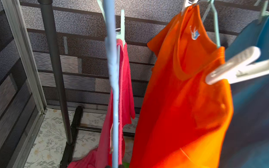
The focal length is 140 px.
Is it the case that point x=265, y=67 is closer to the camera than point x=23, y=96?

yes

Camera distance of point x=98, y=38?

54.7 cm

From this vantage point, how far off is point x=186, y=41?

28.2 cm

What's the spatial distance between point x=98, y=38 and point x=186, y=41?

36.3 cm

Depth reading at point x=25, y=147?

56.2 cm

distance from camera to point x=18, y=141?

54.7 cm

